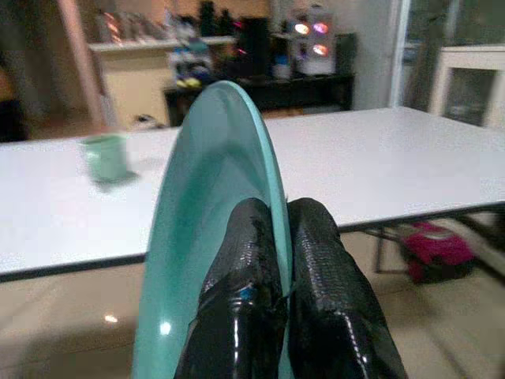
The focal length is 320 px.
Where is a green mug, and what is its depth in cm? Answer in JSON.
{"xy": [104, 151], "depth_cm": 59.3}
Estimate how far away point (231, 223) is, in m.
0.080
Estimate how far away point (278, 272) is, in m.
0.067
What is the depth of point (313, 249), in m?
0.069
